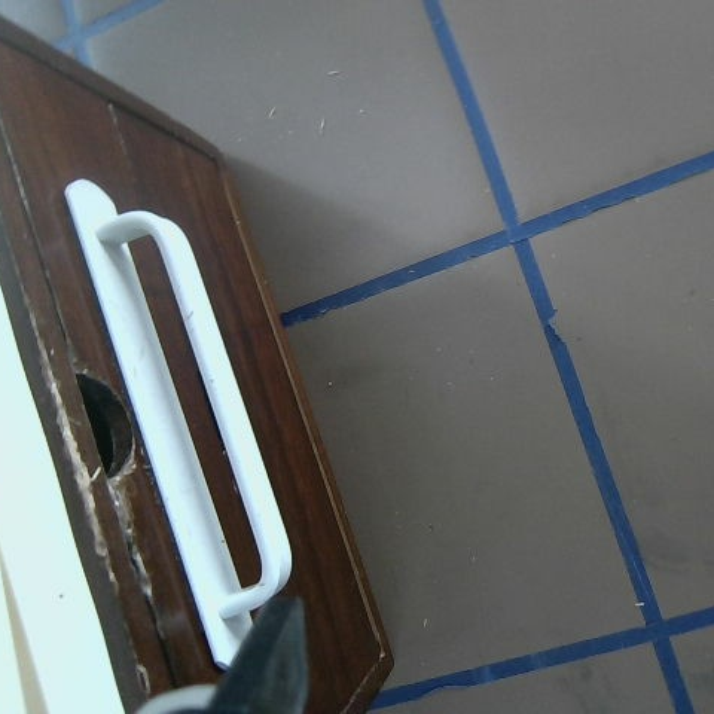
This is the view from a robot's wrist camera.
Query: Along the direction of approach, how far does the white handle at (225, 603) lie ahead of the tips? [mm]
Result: 100 mm.
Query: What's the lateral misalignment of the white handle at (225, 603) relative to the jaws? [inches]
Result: Left: 4.0 in.
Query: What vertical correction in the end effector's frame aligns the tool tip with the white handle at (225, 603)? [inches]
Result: Down: 1.9 in.
